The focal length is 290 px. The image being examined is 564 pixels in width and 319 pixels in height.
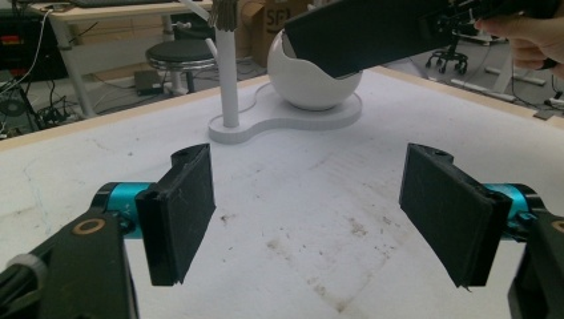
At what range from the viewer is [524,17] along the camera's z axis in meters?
0.29

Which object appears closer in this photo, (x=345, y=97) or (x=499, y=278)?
(x=499, y=278)

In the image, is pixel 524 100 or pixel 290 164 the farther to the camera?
pixel 524 100

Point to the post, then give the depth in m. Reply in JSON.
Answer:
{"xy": [226, 73], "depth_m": 0.332}

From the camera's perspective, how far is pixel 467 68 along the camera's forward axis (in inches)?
114.05

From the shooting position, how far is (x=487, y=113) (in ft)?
1.54

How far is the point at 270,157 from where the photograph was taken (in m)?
0.34

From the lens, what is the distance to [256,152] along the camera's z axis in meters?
0.34

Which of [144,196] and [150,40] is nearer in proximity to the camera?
[144,196]

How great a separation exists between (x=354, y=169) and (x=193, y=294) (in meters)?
0.21

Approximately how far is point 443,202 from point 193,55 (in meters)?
1.17

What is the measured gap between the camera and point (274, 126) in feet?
1.29

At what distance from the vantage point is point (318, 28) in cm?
34.9

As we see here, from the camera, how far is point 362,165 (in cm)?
33.1

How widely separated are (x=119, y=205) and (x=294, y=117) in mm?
328

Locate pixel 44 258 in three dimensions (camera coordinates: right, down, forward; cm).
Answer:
(-5.0, 2.1, 6.0)

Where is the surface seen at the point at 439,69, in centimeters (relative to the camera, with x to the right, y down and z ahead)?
(157.9, -90.3, 288.0)

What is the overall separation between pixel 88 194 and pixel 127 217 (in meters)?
0.24
